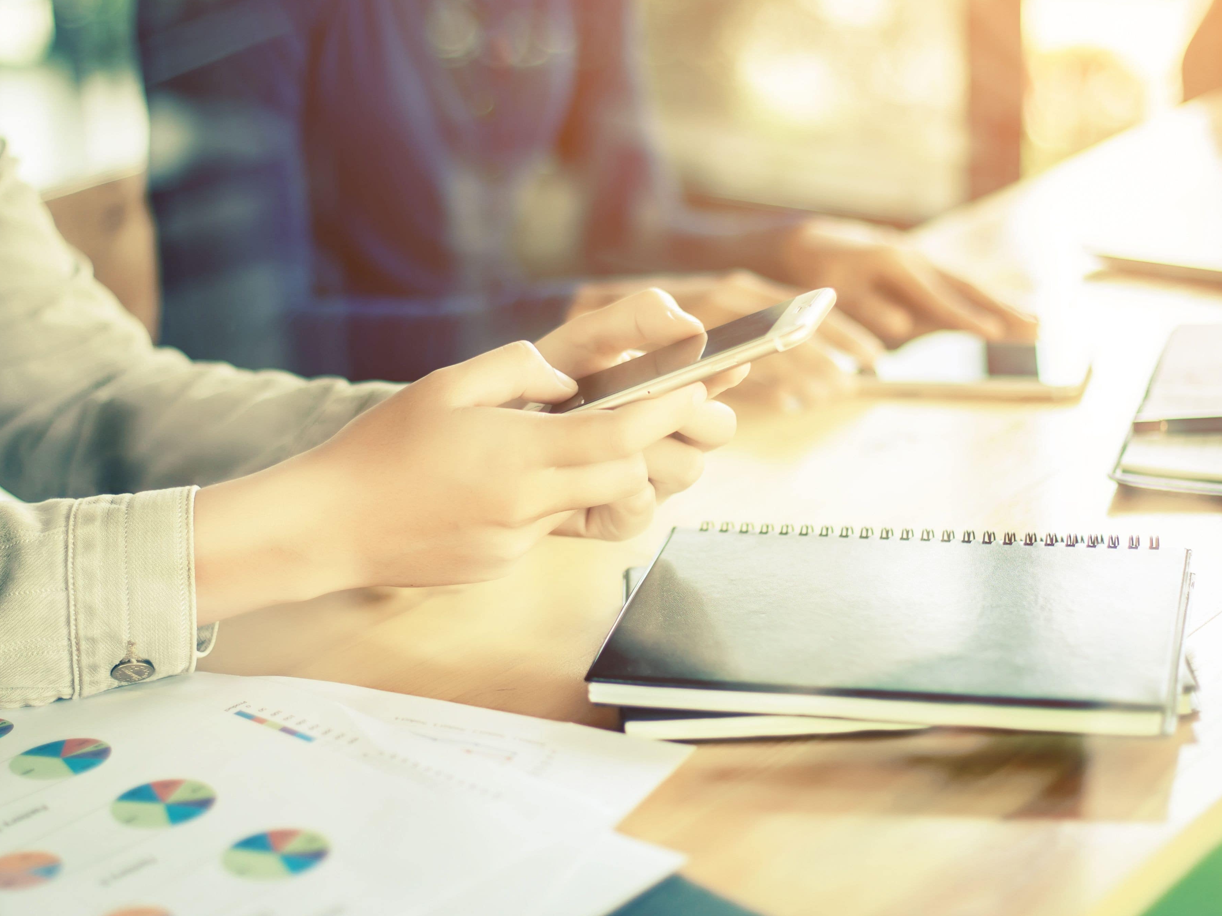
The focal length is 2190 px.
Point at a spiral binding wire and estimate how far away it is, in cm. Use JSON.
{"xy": [937, 537], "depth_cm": 93.0}
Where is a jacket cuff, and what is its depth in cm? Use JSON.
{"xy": [131, 587], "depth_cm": 87.5}
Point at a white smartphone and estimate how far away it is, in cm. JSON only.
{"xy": [704, 354], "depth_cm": 89.0}
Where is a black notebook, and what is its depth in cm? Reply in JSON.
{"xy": [906, 630], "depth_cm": 84.6}
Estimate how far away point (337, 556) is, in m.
0.891
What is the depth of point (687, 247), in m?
1.553
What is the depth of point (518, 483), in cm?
86.7
